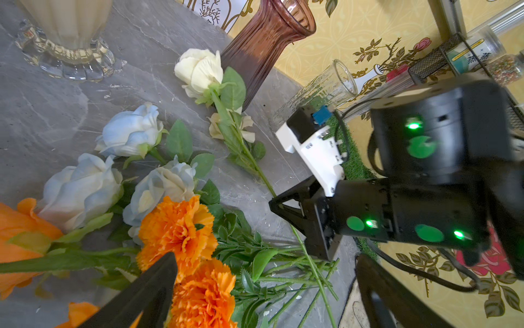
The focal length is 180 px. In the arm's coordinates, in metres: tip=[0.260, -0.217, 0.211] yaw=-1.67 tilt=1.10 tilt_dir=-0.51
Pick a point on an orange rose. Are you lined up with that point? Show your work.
Orange rose: pixel (82, 310)
Spot straight below the gripper: (202, 263)
Offset right in the image ≈ -0.068 m
Offset up in the image ≈ -0.025 m
Image right, in the arm's axes = (cos(yaw), sin(yaw)) = (cos(-1.67), sin(-1.67)) = (-0.099, -0.995)
Image up, in the arm's axes = (-sin(yaw), cos(yaw)) = (0.995, -0.099)
Move = offset right * image right + offset up * image up = -0.068 * (-0.099, -0.995) + (-0.025) * (0.995, -0.099) = (-0.018, 0.070) m
New position = tip + move = (0.260, -0.217) + (-0.018, 0.070) = (0.242, -0.147) m
Length of the move = sqrt((-0.018)^2 + 0.070^2) = 0.072 m
Lined up (within 0.02 m)? 0.072 >= 0.02, so no
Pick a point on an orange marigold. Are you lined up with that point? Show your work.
Orange marigold: pixel (168, 233)
Spot straight below the gripper: (202, 263)
Offset right in the image ≈ -0.030 m
Offset up in the image ≈ 0.020 m
Image right, in the arm's axes = (cos(yaw), sin(yaw)) = (cos(-1.67), sin(-1.67)) = (-0.099, -0.995)
Image up, in the arm's axes = (-sin(yaw), cos(yaw)) = (0.995, -0.099)
Move = offset right * image right + offset up * image up = -0.030 * (-0.099, -0.995) + 0.020 * (0.995, -0.099) = (0.023, 0.028) m
New position = tip + move = (0.260, -0.217) + (0.023, 0.028) = (0.283, -0.189) m
Length of the move = sqrt(0.023^2 + 0.028^2) = 0.036 m
Lined up (within 0.02 m)? 0.036 >= 0.02, so no
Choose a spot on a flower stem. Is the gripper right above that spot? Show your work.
Flower stem: pixel (153, 152)
Spot straight below the gripper: (202, 263)
Offset right in the image ≈ -0.051 m
Offset up in the image ≈ 0.127 m
Image right, in the arm's axes = (cos(yaw), sin(yaw)) = (cos(-1.67), sin(-1.67)) = (-0.099, -0.995)
Image up, in the arm's axes = (-sin(yaw), cos(yaw)) = (0.995, -0.099)
Move = offset right * image right + offset up * image up = -0.051 * (-0.099, -0.995) + 0.127 * (0.995, -0.099) = (0.131, 0.038) m
New position = tip + move = (0.260, -0.217) + (0.131, 0.038) = (0.391, -0.179) m
Length of the move = sqrt(0.131^2 + 0.038^2) = 0.136 m
Lined up (within 0.02 m)? 0.136 >= 0.02, so no
